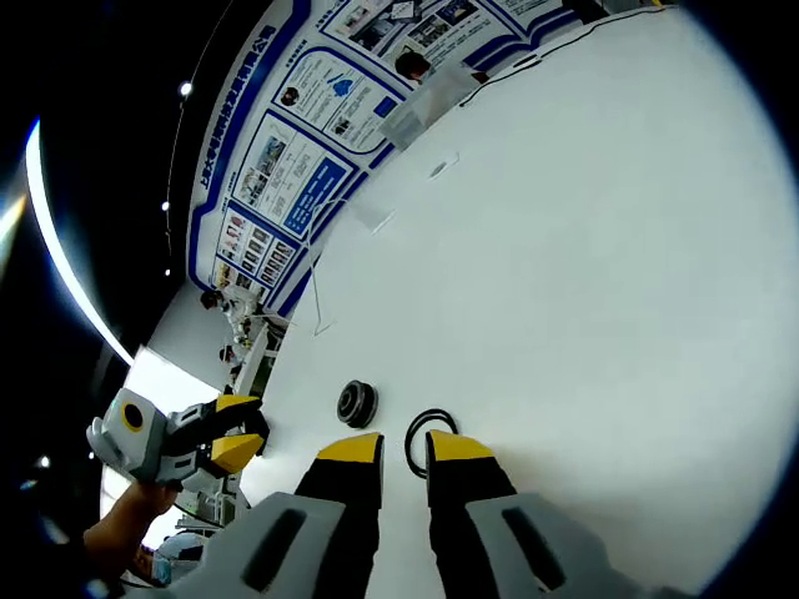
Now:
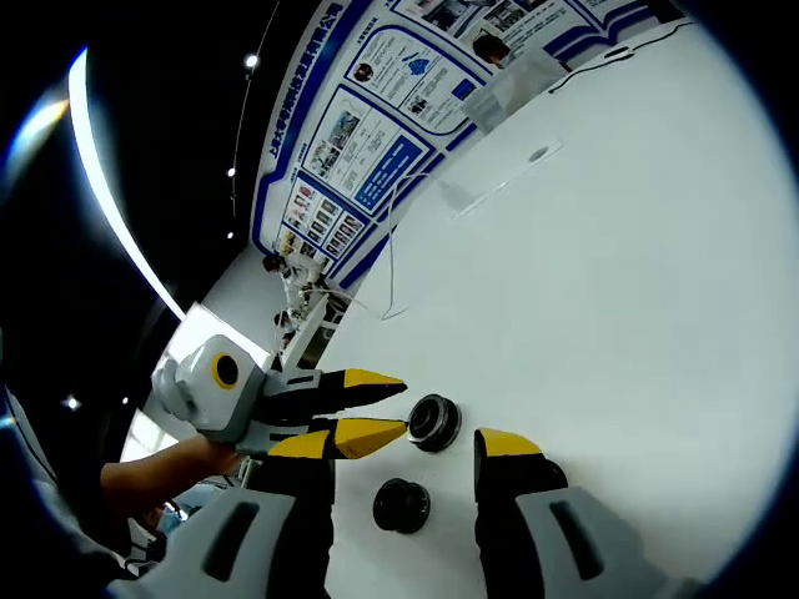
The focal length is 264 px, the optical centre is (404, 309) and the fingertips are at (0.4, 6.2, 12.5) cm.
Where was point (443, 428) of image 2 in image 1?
[362, 405]
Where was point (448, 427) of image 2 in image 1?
[366, 404]
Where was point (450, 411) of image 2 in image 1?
[366, 391]
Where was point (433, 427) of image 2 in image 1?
[354, 405]
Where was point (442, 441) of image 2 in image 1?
[364, 417]
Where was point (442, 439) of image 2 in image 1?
[363, 416]
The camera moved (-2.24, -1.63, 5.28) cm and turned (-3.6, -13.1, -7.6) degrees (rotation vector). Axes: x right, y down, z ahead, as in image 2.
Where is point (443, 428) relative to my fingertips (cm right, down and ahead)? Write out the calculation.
Same point in image 1: (362, 405)
Lens distortion: too large to triangulate
Depth ≈ 16.6 cm
Right of the camera ≈ 2.7 cm
Down from the camera ≈ 8.1 cm
Offset = (right, down, depth) - fingertips = (2.7, 8.1, 16.6) - (0.4, 6.2, 12.5) = (2.3, 1.9, 4.1) cm
Between the fingers? no
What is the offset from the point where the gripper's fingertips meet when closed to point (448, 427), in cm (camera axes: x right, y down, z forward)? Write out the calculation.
Same point in image 1: (366, 404)
Lens distortion: too large to triangulate
Depth ≈ 16.7 cm
Right of the camera ≈ 3.0 cm
Down from the camera ≈ 8.1 cm
Offset = (right, down, depth) - fingertips = (3.0, 8.1, 16.7) - (0.4, 6.2, 12.5) = (2.6, 1.9, 4.2) cm
Between the fingers? no
